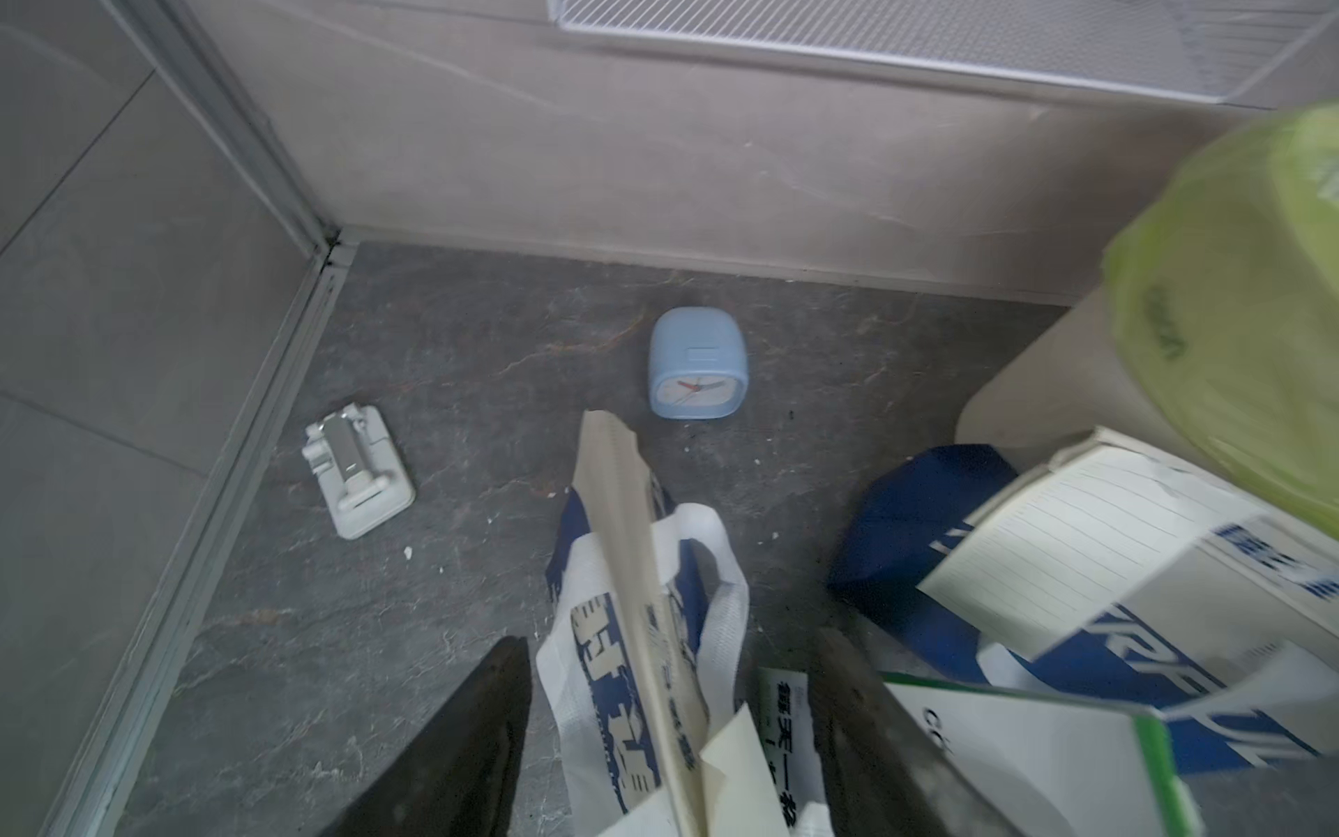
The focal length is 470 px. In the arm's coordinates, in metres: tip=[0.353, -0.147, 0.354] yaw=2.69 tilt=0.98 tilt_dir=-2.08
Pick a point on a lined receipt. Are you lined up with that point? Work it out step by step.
Lined receipt: pixel (1104, 521)
Where the gripper would land if it went straight down: (647, 672)
Offset right in the image ≈ 0.227 m
Offset up in the image ≈ 0.061 m
Image right, in the arm's axes = (cos(yaw), sin(yaw)) = (cos(2.69), sin(2.69)) = (-0.900, 0.436)
Image up, in the arm's axes = (-sin(yaw), cos(yaw)) = (-0.436, -0.900)
Move = offset right × image right + offset up × image up = 0.227 × (-0.900, 0.436) + 0.061 × (-0.436, -0.900) = (-0.231, 0.044) m
Target = tip + move = (0.353, -0.147) + (-0.231, 0.044) = (0.122, -0.103) m
Distance to move = √((-0.231)² + 0.044²) = 0.235 m
Lined up (within 0.02 m)? 0.235 ≥ 0.02, so no
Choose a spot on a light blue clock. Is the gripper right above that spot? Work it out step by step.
Light blue clock: pixel (699, 361)
Where the gripper would land if it went straight down: (647, 672)
Offset right in the image ≈ 0.051 m
Offset up in the image ≈ 0.229 m
Image right, in the arm's axes = (cos(yaw), sin(yaw)) = (cos(2.69), sin(2.69)) = (-0.900, 0.436)
Image up, in the arm's axes = (-sin(yaw), cos(yaw)) = (-0.436, -0.900)
Move = offset right × image right + offset up × image up = 0.051 × (-0.900, 0.436) + 0.229 × (-0.436, -0.900) = (-0.146, -0.184) m
Target = tip + move = (0.353, -0.147) + (-0.146, -0.184) = (0.207, -0.331) m
Distance to move = √((-0.146)² + (-0.184)²) = 0.235 m
Lined up (within 0.02 m)? 0.235 ≥ 0.02, so no
